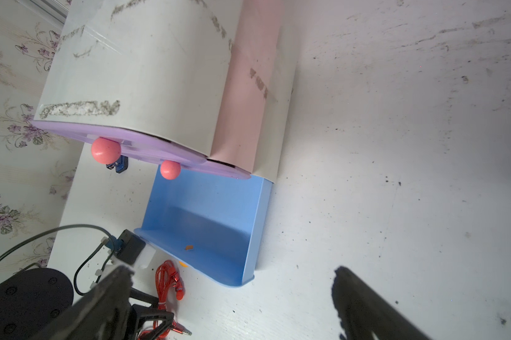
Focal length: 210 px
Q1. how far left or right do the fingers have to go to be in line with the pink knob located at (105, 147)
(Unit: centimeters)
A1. It comes to 10.5 cm left.

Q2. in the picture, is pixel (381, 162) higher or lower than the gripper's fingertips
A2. Pixel (381, 162) is higher in the picture.

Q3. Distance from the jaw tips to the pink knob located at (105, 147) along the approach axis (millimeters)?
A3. 100 mm or so.

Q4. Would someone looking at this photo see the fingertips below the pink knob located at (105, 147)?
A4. Yes.

